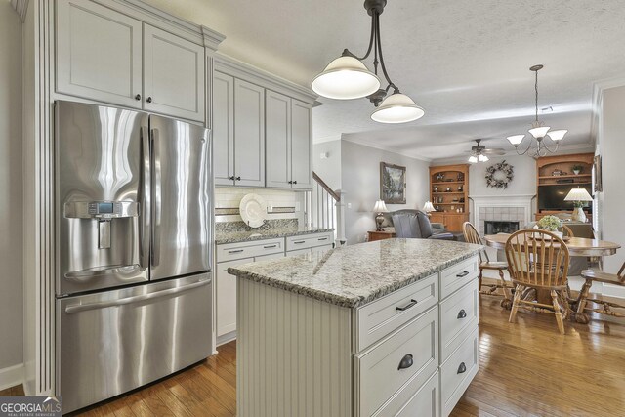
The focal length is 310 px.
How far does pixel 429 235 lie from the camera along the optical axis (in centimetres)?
599

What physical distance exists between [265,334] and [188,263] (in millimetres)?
1194

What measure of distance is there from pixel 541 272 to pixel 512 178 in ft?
22.9

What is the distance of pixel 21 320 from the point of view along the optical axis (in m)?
2.12

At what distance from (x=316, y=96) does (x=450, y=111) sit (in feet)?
7.69

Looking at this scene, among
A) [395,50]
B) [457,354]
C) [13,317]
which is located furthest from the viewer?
[395,50]

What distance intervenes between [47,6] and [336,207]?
424 cm

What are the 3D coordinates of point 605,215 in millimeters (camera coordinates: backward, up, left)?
(-3902, -86, -3688)

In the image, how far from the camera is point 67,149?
1729 millimetres

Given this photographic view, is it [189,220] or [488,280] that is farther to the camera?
[488,280]

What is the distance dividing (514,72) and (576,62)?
56 cm

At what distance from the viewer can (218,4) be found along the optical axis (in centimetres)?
229

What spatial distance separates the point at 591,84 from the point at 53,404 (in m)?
5.90

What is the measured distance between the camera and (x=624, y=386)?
2021 mm

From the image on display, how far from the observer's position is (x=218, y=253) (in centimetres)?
255

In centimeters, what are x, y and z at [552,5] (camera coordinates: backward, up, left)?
(-229, 150, -177)

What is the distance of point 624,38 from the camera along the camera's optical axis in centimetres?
279

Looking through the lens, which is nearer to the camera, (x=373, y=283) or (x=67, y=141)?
(x=373, y=283)

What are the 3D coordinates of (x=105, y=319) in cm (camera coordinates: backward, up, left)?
(-185, -66, 123)

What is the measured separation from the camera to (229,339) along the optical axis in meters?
2.77

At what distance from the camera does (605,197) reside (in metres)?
3.89

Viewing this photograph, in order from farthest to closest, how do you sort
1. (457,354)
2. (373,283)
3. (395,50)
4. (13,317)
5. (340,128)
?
(340,128), (395,50), (13,317), (457,354), (373,283)
